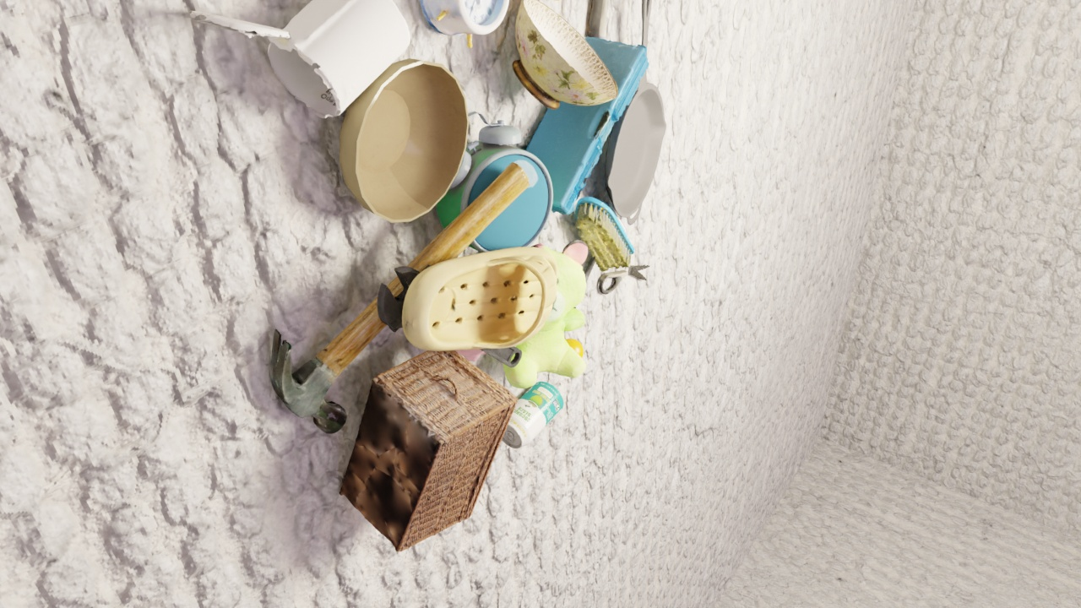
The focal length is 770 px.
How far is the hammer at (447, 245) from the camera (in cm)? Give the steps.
Opposite edges: (520, 163), (316, 425)
True span across the view ≈ 33.2 cm
Span in the image = √((520 − 316)² + (425 − 163)²) = 332 px
Depth = focal length × true span / span in the image = 770 × 33.2 / 332 = 77.0 cm
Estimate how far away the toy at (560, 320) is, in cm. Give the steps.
Opposite edges: (541, 248), (537, 381)
True span across the view ≈ 17.3 cm
Span in the image = √((541 − 537)² + (381 − 248)²) = 133 px
Depth = focal length × true span / span in the image = 770 × 17.3 / 133 = 100.2 cm
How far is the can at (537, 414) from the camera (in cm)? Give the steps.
Opposite edges: (503, 442), (557, 388)
True span across the view ≈ 10.9 cm
Span in the image = √((557 − 503)² + (442 − 388)²) = 76 px
Depth = focal length × true span / span in the image = 770 × 10.9 / 76 = 110.4 cm
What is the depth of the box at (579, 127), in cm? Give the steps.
Opposite edges: (640, 45), (553, 210)
True span across the view ≈ 23.7 cm
Span in the image = √((640 − 553)² + (210 − 45)²) = 187 px
Depth = focal length × true span / span in the image = 770 × 23.7 / 187 = 97.6 cm
